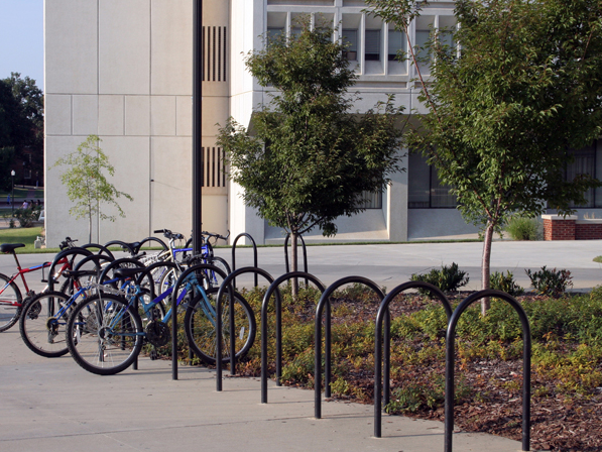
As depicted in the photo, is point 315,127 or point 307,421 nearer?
point 307,421

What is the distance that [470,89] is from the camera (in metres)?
8.59

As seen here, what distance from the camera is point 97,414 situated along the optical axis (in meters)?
5.52

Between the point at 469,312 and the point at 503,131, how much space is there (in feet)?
6.68

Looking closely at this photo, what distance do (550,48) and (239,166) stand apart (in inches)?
186

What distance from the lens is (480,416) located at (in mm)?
5449

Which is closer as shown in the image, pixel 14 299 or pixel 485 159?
pixel 485 159

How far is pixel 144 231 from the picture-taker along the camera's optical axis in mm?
28549

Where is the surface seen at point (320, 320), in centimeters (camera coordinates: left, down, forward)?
(-14, 71, 543)

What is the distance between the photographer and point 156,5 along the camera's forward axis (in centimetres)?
2814

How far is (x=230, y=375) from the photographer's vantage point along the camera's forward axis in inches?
269

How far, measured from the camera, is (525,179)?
8.75 m

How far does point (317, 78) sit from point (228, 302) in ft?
15.6

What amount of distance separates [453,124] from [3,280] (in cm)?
596

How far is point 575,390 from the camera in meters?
5.77

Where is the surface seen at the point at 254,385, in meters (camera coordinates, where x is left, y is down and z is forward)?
(0.42, 1.44, 6.47)

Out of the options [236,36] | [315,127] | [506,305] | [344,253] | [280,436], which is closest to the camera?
[280,436]

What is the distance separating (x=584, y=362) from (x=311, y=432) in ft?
9.04

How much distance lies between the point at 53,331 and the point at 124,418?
2.31m

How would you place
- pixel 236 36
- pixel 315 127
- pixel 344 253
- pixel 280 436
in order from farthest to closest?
pixel 236 36 → pixel 344 253 → pixel 315 127 → pixel 280 436

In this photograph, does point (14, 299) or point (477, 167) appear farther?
point (14, 299)

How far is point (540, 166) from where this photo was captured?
8.61 meters

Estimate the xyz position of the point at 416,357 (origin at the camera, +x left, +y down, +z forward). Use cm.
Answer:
(-111, 126, 697)
